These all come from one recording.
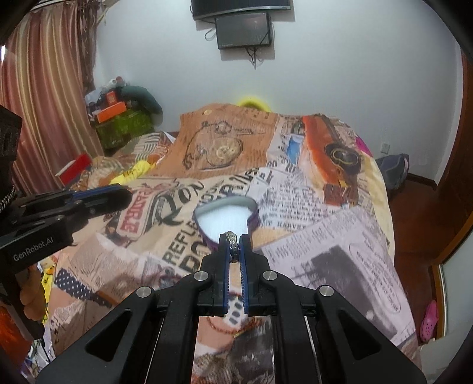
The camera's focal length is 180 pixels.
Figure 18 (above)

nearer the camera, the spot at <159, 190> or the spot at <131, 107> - The spot at <159, 190>.
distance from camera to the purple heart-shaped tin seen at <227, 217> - 28.0 cm.
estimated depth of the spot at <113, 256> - 25.4 cm.
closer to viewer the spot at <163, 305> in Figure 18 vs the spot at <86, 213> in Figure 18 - The spot at <163, 305> in Figure 18.
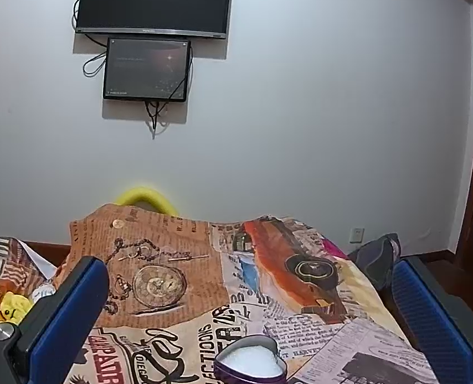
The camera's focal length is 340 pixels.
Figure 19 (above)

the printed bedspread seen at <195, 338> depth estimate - 51.2 cm.
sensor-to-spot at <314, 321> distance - 57.6 cm.
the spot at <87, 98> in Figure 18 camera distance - 124.2 cm.
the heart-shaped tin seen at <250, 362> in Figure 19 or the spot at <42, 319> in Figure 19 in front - The spot at <42, 319> in Figure 19.
